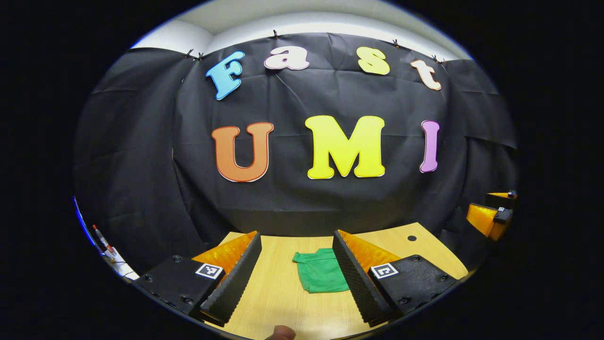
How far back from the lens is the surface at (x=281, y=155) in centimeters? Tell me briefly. It's roughly 60.3 centimeters from the lens.
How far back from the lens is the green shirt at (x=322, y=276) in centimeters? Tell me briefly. It's roughly 40.4 centimeters from the lens.
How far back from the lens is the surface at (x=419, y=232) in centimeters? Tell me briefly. It's roughly 53.8 centimeters from the lens.
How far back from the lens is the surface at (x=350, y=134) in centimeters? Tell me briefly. It's roughly 55.7 centimeters from the lens.
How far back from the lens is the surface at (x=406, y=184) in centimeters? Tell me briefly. It's roughly 56.2 centimeters from the lens.
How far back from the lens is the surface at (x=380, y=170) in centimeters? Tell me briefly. It's roughly 56.4 centimeters from the lens.
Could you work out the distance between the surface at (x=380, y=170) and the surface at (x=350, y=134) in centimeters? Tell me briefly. Just about 20.9 centimeters.
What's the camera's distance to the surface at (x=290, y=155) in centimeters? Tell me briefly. Approximately 60.2 centimeters.
